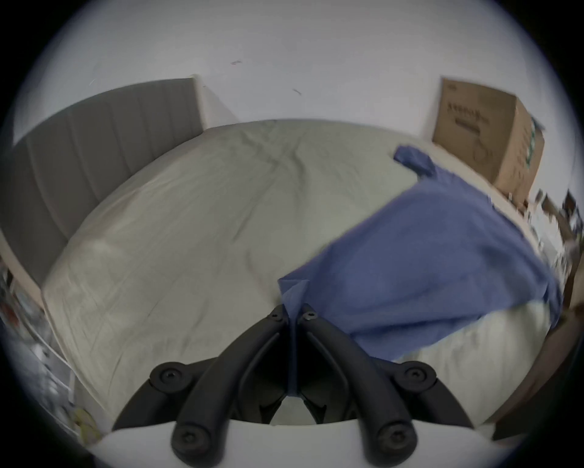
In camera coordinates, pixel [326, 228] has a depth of 19.3 centimeters.
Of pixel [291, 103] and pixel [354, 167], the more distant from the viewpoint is pixel [291, 103].
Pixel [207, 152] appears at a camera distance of 43.4 centimeters.
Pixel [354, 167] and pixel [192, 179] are 32.5 centimeters apart.
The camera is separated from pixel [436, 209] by 22.0 centimeters.
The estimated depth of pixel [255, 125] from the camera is 71.2 centimeters.
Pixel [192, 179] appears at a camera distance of 30.1 centimeters.
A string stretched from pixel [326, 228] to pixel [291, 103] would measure 95.1 centimeters.
